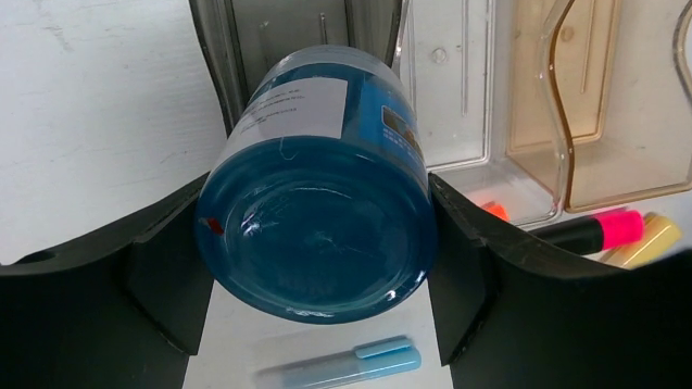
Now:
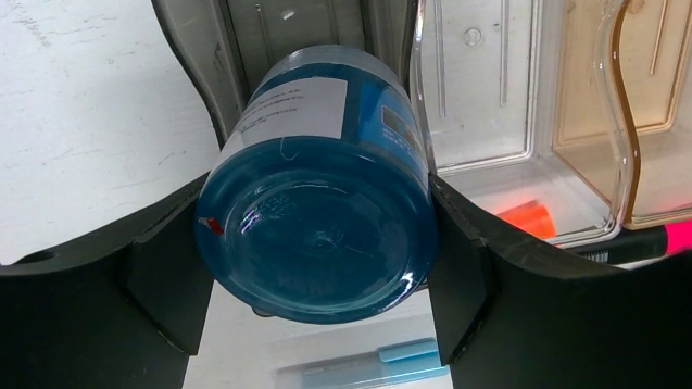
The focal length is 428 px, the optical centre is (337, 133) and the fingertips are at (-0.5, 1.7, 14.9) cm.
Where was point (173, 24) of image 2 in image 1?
[204, 28]
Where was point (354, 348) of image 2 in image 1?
[332, 348]
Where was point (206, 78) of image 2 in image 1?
[221, 77]
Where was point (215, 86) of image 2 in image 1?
[225, 86]
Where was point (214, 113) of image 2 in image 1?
[225, 107]
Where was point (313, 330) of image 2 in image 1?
[296, 331]
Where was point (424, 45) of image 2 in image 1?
[402, 59]
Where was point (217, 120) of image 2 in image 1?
[228, 114]
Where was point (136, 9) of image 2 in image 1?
[154, 21]
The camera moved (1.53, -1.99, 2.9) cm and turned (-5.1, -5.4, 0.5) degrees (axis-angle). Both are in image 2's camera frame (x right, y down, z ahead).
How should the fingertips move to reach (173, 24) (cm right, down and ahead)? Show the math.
Match in image 1: (204, 28)
Lens distortion: small
Without the rotation = (204, 28) rotated by (5.1, 5.4, -0.5) degrees = (243, -9)
Disparity in x = 243 - 173 = 70 px
Pixels from centre = 243 - 337 = -94 px
Depth = (focal length · move right - pixels from centre · move ahead) / disparity = (428 · 1.53 - (-94) · 2.9) / 70 = (654.84 - (-272.6)) / 70 = 927.44 / 70 = 13.2 cm
Right of the camera = (x - centre x) · depth / focal length = (173 - 337) · 13.2 / 428 = -5.1 cm
Down from the camera = (y - centre y) · depth / focal length = (24 - 133) · 13.2 / 428 = -3.4 cm
Offset = (right, down, depth) - fingertips = (-5.1, -3.4, 13.2) - (-0.5, 1.7, 14.9) = (-4.6, -5.1, -1.7) cm
Would closing now pinch that exact spot? no
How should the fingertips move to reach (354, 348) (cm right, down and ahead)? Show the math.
Match in image 1: (332, 348)
Lens distortion: small
Without the rotation = (332, 348) rotated by (5.1, 5.4, -0.5) degrees = (373, 303)
Disparity in y = 303 - 348 = -45 px
Pixels from centre = 303 - 133 = 170 px
Depth = (focal length · move down - pixels from centre · move ahead) / disparity = (428 · (-1.99) - 170 · 2.9) / (-45) = (-851.72 - 493) / (-45) = -1344.72 / (-45) = 29.9 cm
Right of the camera = (x - centre x) · depth / focal length = (354 - 337) · 29.9 / 428 = 1.2 cm
Down from the camera = (y - centre y) · depth / focal length = (348 - 133) · 29.9 / 428 = 15.0 cm
Offset = (right, down, depth) - fingertips = (1.2, 15.0, 29.9) - (-0.5, 1.7, 14.9) = (1.7, 13.3, 15.0) cm
Would closing now pinch that exact spot? no
